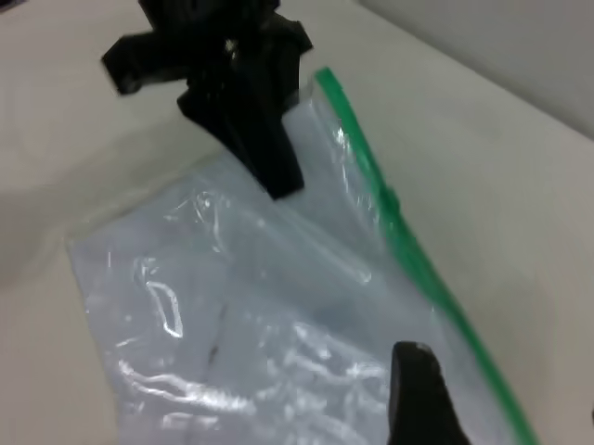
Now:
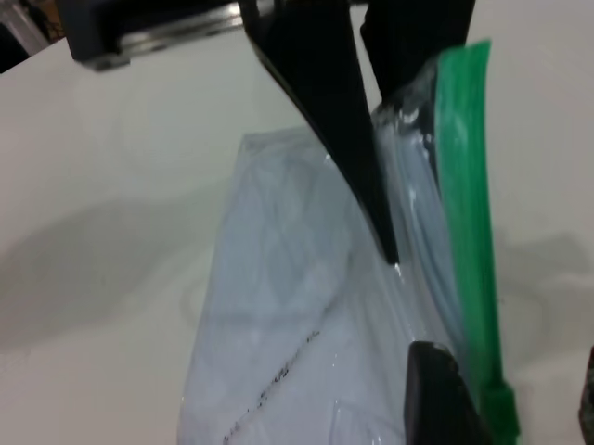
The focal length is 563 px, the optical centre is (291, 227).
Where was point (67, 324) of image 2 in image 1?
out of view
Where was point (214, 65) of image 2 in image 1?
[76, 106]
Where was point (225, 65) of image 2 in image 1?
[86, 107]
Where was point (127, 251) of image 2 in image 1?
[12, 281]
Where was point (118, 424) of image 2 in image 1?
[28, 429]
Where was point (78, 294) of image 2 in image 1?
out of view
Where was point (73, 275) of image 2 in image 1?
out of view
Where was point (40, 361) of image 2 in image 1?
out of view
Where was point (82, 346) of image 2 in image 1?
out of view
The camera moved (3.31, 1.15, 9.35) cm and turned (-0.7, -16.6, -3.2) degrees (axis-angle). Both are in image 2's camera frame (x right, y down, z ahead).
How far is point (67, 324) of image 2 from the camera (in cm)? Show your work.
In image 1: out of view, so can't triangulate
Depth ≈ 38.8 cm
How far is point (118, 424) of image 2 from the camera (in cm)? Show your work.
In image 1: (28, 429)
Lens distortion: small
With the camera's turn undone = (28, 429) rotated by (0.7, 16.6, 3.2) degrees = (199, 395)
Disparity in x = 199 - 118 = 81 px
Pixels from centre = 199 - 291 = -92 px
Depth = (focal length * move right - pixels from centre * move ahead) / disparity = (563 * 3.31 - (-92) * 9.35) / 81 = (1863.53 - (-860.2)) / 81 = 2723.73 / 81 = 33.6 cm
